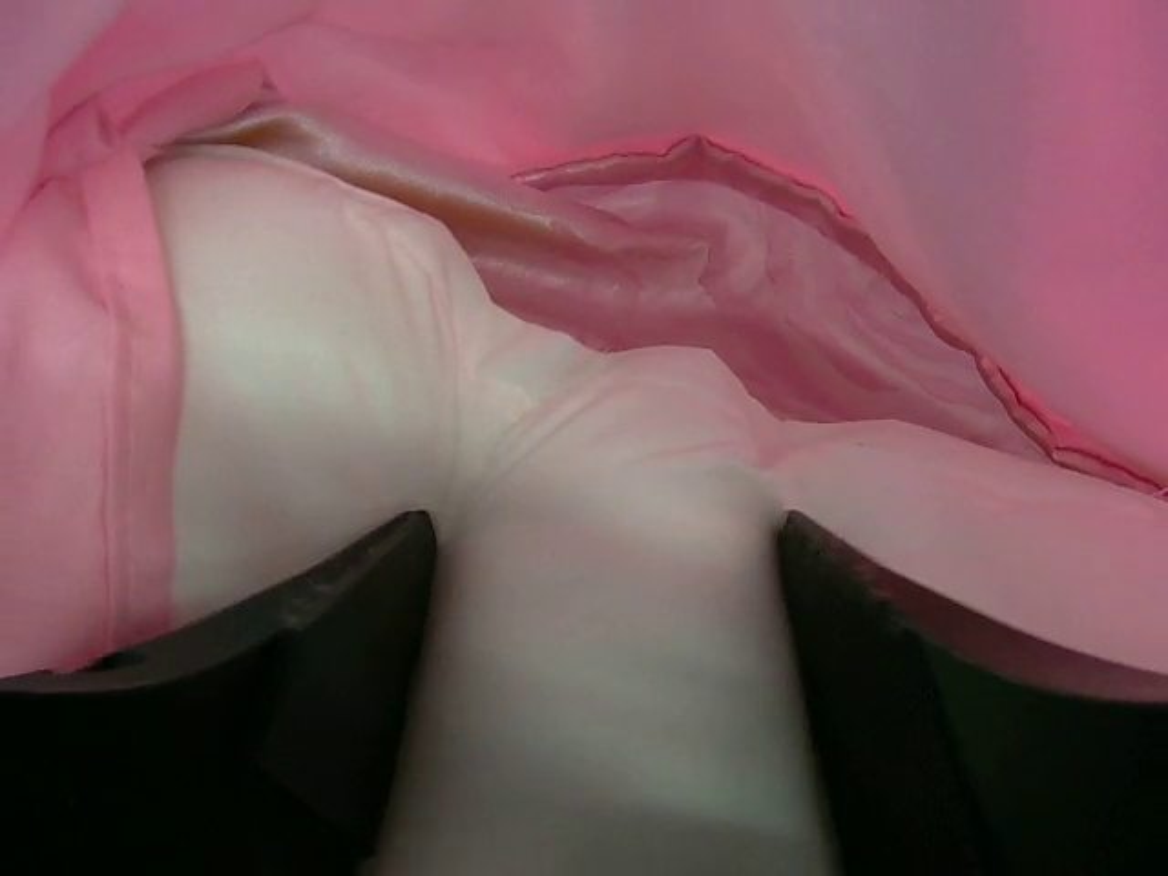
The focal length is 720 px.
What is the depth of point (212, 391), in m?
0.125
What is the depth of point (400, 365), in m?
0.133
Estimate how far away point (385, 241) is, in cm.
14.2
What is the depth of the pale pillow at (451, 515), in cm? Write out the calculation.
Actual span ≈ 10.6 cm
Edges: (176, 531), (773, 497)
Span in the image = √((773 - 176)² + (531 - 497)²) = 598 px
Depth = focal length × actual span / span in the image = 720 × 10.6 / 598 = 12.8 cm
